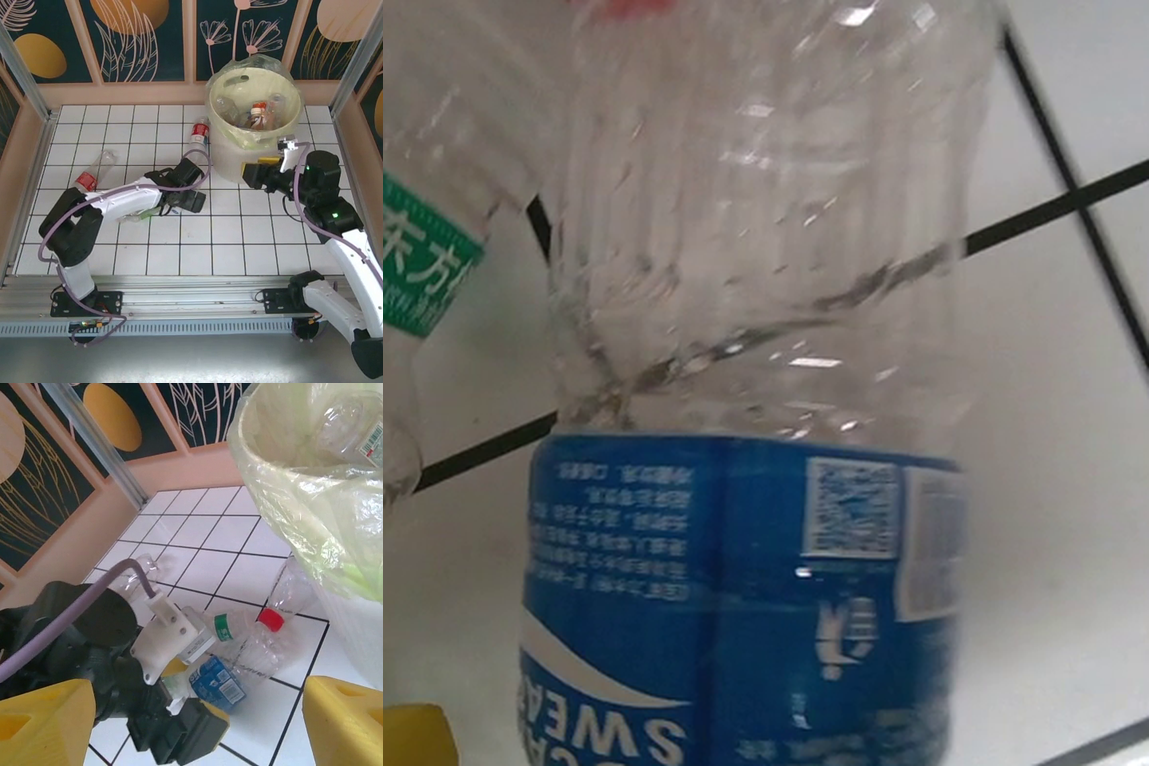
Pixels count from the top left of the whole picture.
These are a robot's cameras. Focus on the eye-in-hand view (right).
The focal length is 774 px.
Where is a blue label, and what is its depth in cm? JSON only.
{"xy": [744, 616], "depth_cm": 8.6}
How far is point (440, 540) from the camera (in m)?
0.151
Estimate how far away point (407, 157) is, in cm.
10.9
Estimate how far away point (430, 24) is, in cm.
10.8
